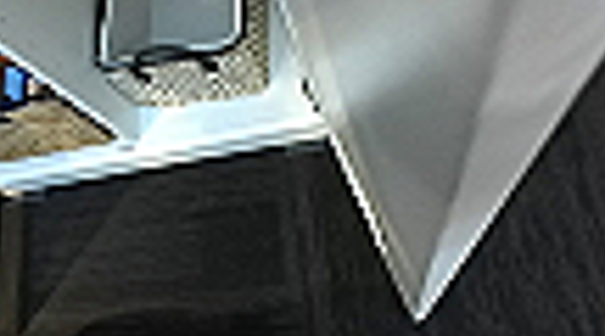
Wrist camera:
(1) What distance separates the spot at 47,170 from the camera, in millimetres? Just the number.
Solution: 1015
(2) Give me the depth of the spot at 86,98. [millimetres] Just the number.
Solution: 769
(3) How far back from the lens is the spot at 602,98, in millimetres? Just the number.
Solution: 933
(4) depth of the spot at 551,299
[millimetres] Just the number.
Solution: 852
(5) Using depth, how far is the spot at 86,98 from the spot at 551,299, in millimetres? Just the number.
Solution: 825
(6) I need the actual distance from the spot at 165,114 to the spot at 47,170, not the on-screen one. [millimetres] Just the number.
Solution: 302
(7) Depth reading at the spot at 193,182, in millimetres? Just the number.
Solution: 1040
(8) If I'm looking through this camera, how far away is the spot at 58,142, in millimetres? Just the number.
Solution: 953
